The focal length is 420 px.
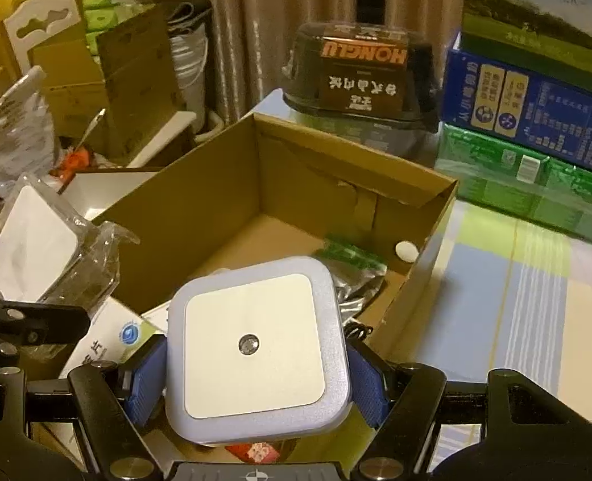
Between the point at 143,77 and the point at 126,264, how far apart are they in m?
1.023

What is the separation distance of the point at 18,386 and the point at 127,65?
1.199m

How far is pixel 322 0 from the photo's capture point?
1373 millimetres

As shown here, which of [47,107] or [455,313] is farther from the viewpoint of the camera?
[47,107]

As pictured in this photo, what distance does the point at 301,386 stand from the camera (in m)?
0.115

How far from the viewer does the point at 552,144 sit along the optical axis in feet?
1.365

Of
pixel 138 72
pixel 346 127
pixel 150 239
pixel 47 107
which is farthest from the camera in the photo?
pixel 138 72

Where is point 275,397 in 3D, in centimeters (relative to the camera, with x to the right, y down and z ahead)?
(-0.5, 4.4, 11.4)

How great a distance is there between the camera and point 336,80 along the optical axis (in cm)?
48.2

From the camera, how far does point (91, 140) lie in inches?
41.97

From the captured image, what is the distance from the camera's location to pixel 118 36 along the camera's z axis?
993 mm

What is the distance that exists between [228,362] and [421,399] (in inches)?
2.46

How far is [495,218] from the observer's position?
494 mm

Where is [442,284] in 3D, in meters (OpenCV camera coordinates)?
(0.152, 0.045, 0.421)

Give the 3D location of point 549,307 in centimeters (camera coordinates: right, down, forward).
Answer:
(27.3, 7.0, 39.3)

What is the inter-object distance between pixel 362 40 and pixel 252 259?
11.15 inches

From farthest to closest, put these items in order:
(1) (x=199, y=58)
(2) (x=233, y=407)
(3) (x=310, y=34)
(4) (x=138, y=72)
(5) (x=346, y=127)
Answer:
(1) (x=199, y=58) > (4) (x=138, y=72) > (5) (x=346, y=127) > (3) (x=310, y=34) > (2) (x=233, y=407)

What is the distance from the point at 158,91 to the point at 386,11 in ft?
2.717

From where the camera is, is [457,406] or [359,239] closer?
[457,406]

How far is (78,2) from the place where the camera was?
1.169m

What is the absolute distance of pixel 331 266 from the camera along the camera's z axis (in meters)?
0.393

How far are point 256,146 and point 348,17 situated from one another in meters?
1.146

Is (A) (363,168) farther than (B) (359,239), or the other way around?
(B) (359,239)
